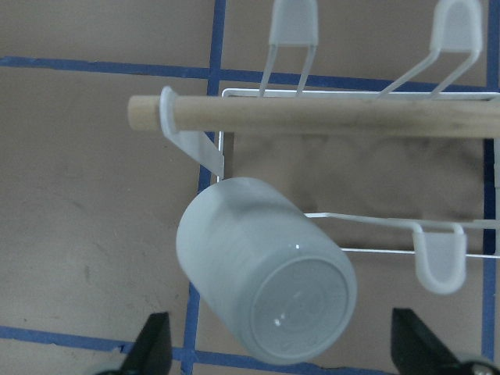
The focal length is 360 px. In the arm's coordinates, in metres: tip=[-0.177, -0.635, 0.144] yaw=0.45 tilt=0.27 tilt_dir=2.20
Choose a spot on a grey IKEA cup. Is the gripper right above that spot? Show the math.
Grey IKEA cup: at (266, 274)
Spot straight below the gripper: (278, 316)
Error right in the picture ≈ -0.005 m
Error up in the picture ≈ 0.019 m
Picture right, in the arm's axes = (cos(yaw), sin(yaw)) = (cos(0.45), sin(0.45)) = (0.900, 0.435)
Picture up, in the arm's axes = (-sin(yaw), cos(yaw)) = (-0.435, 0.900)
Move = error right × picture right + error up × picture up = -0.005 × (0.900, 0.435) + 0.019 × (-0.435, 0.900) = (-0.013, 0.015) m
Goal = tip + move = (-0.177, -0.635) + (-0.013, 0.015) = (-0.190, -0.620) m
Distance to move = √((-0.013)² + 0.015²) = 0.01985 m
Lined up (within 0.02 m)? 0.01985 < 0.02, so yes
